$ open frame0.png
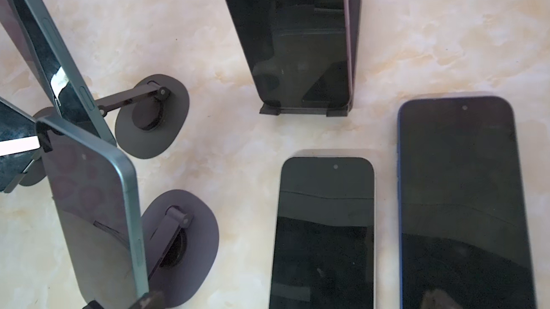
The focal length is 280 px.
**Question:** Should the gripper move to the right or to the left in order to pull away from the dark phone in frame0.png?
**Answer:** Left.

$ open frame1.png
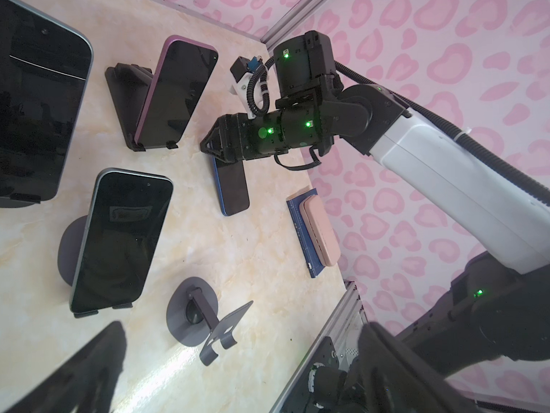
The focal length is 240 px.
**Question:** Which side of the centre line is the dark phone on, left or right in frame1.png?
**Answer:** Left.

